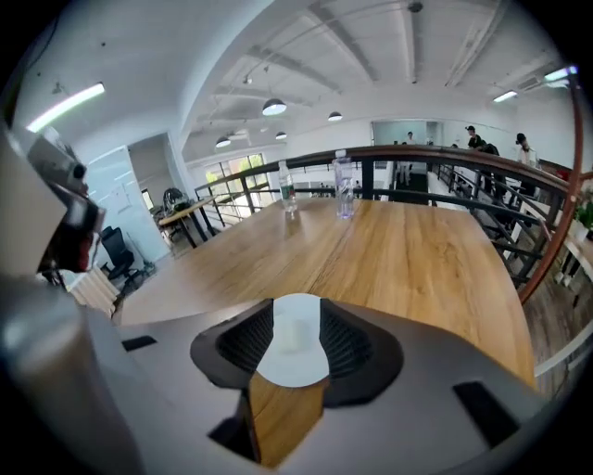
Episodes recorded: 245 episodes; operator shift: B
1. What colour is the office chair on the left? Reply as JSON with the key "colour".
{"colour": "black"}
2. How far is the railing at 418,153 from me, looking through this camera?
44.4 centimetres
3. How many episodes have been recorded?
245 episodes
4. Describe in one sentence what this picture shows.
A fisheye view from a gripper shows a table with two plastic bottles on it, in a bright open indoor space with railings and a few people in the background.
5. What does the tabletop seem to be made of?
Wood, or a wood-look laminate
